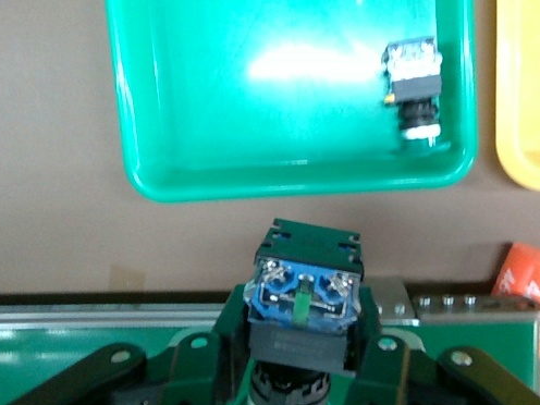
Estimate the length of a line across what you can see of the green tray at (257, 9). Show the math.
Actual size ≈ 24.9 cm
Opposite edges: (112, 49), (472, 38)
Apparent size = √((472 - 112)² + (49 - 38)²) = 360 px
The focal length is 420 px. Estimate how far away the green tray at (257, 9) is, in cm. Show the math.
Depth = focal length × actual size / apparent size = 420 × 24.9 / 360 = 29.1 cm
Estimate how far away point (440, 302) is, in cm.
27.9
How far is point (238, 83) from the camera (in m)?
0.316
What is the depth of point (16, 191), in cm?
33.5
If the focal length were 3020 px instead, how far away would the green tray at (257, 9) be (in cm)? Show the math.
Depth = focal length × actual size / apparent size = 3020 × 24.9 / 360 = 208.9 cm
